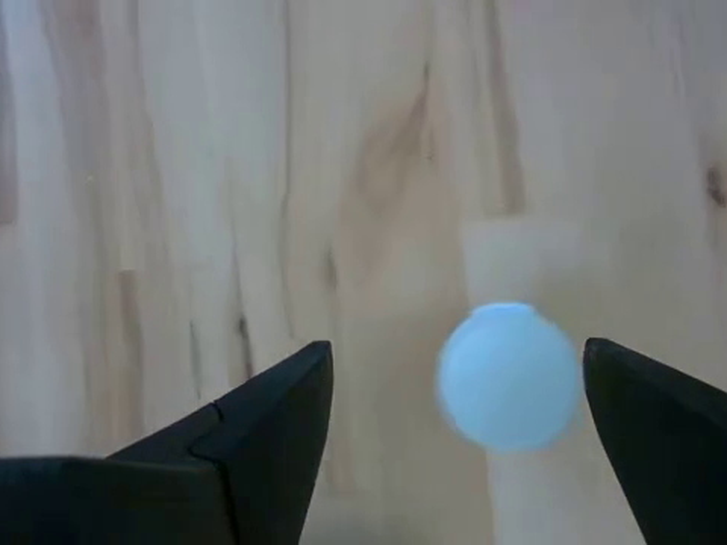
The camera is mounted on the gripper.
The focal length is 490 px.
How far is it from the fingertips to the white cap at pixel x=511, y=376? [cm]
2.2 cm
